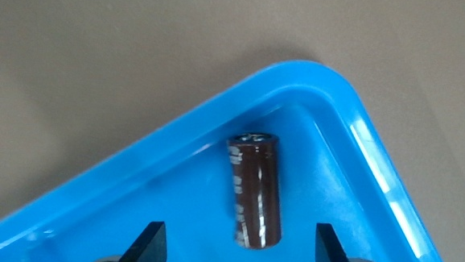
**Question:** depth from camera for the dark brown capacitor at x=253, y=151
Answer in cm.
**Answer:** The depth is 16.3 cm.

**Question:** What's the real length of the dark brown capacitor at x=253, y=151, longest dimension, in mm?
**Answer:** I make the dark brown capacitor at x=253, y=151 about 65 mm.

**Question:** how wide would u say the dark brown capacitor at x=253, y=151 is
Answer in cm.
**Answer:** Maybe 2.3 cm.

